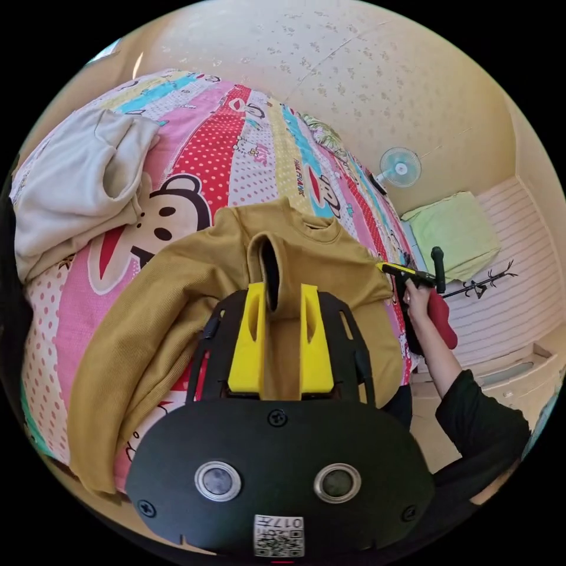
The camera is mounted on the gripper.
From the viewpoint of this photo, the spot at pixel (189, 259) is 16.9 cm away.
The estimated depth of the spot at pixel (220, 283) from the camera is 17.3 cm.
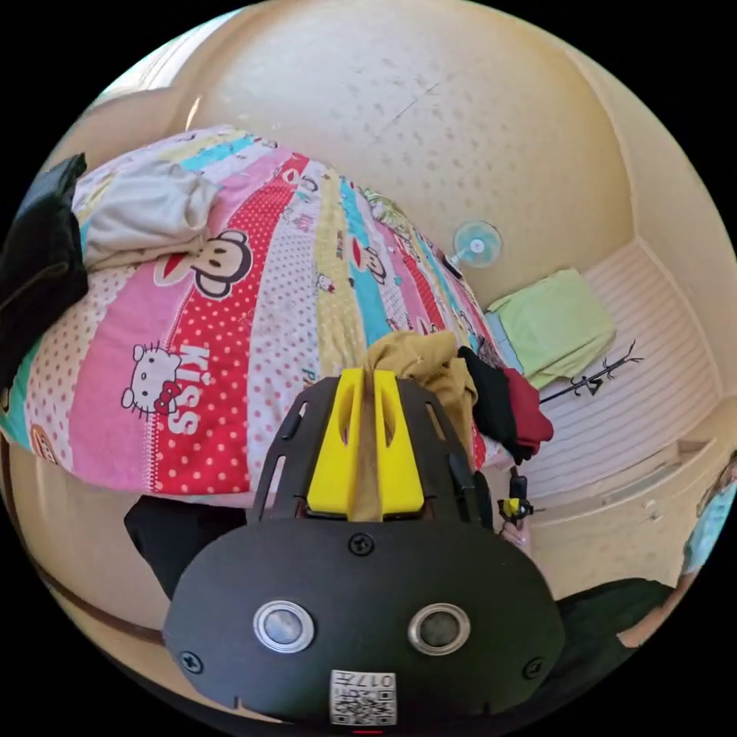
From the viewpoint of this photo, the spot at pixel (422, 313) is 74.4 cm away.
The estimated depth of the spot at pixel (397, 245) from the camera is 97.3 cm.
